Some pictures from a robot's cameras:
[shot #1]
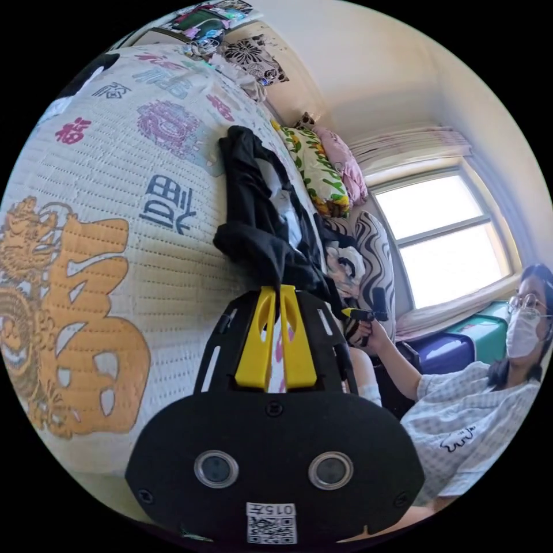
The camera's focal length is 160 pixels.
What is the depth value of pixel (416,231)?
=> 53.4 inches
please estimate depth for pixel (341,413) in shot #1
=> 1.7 inches
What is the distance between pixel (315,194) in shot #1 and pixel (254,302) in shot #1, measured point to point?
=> 47.4 inches
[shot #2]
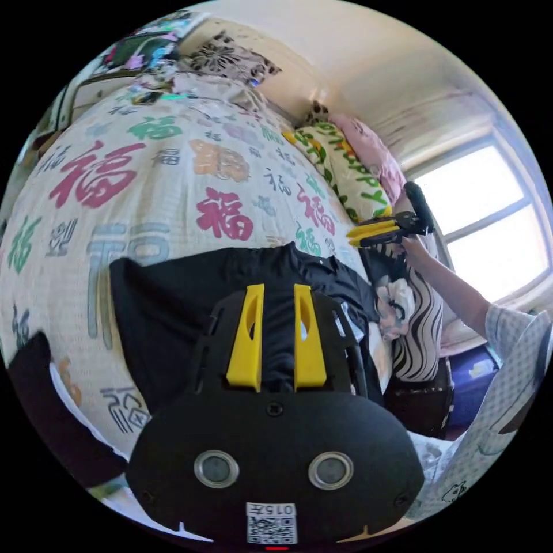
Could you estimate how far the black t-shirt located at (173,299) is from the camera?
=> 8.1 inches
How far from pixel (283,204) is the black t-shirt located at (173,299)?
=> 16.2 inches
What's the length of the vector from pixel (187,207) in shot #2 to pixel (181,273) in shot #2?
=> 5.3 inches
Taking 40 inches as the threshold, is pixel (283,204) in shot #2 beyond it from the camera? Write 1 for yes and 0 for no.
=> 0
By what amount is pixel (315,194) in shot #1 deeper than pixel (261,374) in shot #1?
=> 39.8 inches
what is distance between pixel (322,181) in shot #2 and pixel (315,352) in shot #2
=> 41.5 inches
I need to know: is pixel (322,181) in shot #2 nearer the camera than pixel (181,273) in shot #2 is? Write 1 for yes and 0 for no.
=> 0
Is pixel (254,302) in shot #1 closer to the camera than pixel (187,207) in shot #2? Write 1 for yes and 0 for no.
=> 1
